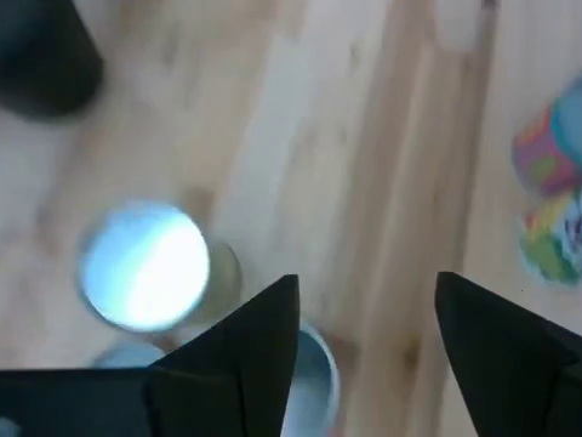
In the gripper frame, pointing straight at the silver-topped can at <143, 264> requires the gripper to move down.
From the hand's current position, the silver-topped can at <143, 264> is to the left.
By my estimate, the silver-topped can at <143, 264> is 20.1 cm from the camera.
